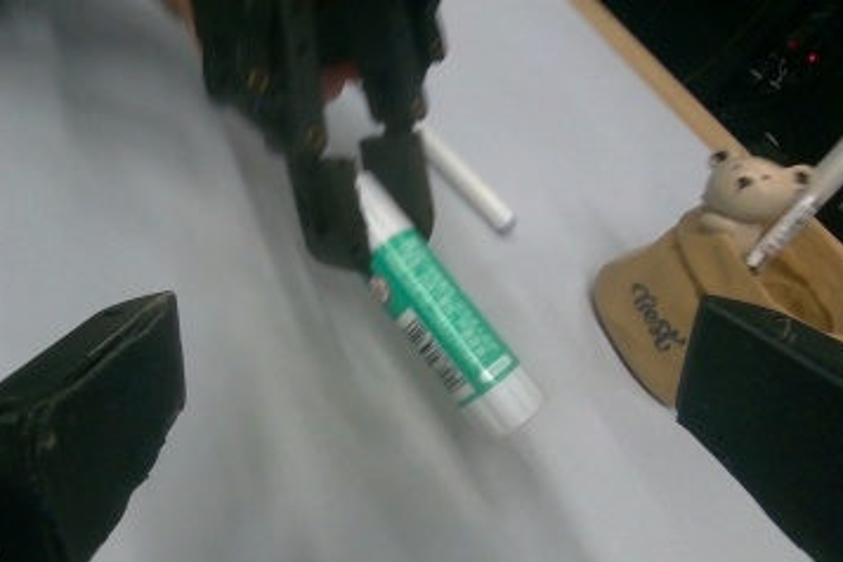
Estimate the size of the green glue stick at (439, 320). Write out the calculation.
Physical size: about 7.6 cm
Edges: (369, 231), (520, 424)
Size in pixels = sqrt((520 - 369)^2 + (424 - 231)^2) = 245 px
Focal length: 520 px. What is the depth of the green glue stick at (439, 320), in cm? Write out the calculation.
Depth = focal length * physical size / size in pixels = 520 * 7.6 / 245 = 16.1 cm
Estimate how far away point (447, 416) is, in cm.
20.9
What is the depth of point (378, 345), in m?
0.219
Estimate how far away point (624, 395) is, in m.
0.242
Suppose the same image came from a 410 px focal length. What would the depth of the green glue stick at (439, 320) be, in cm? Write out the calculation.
Depth = focal length * physical size / size in pixels = 410 * 7.6 / 245 = 12.7 cm
